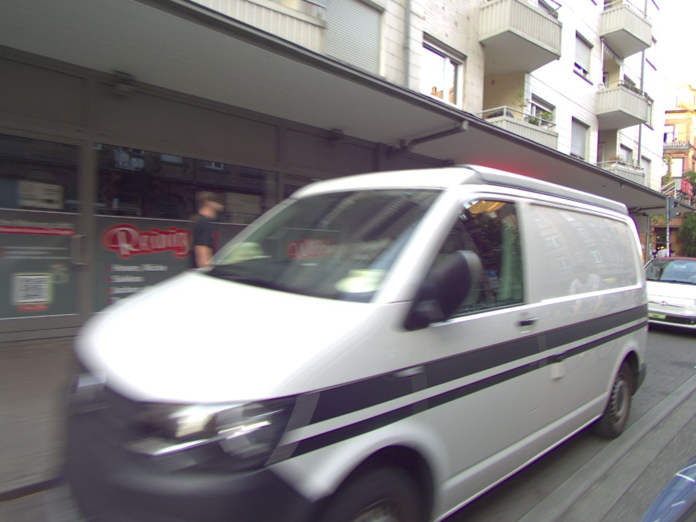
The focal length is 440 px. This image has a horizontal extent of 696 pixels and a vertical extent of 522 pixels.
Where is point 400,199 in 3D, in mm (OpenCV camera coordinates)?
(262, -293, 2176)

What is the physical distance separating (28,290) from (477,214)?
5400 mm

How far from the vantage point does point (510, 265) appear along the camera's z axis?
8.36ft

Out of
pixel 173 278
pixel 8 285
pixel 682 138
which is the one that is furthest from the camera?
pixel 682 138

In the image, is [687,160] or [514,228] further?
[687,160]

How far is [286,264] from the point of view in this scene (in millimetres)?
2460

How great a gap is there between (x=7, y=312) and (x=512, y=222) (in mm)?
5632

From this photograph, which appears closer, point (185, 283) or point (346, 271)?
point (346, 271)

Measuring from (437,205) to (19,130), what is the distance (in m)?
5.44

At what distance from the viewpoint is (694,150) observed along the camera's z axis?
44.8 m

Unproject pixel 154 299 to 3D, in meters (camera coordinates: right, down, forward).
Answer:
(-0.99, 0.19, 2.23)

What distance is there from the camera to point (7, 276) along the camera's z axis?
508 centimetres

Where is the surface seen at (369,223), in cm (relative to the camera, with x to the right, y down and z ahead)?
(11, -18, 219)

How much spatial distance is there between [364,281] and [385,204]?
4.57ft

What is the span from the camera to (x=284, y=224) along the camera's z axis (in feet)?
10.2

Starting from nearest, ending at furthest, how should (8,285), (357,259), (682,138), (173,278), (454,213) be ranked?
1. (357,259)
2. (454,213)
3. (173,278)
4. (8,285)
5. (682,138)

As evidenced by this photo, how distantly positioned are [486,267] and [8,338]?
17.7 feet

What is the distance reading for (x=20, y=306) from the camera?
5.16 metres

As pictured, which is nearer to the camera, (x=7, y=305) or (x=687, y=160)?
(x=7, y=305)

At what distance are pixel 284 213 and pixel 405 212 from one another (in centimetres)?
109

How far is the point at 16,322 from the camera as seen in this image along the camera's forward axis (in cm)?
513

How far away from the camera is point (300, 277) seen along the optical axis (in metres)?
2.05

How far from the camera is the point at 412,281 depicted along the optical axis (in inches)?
123
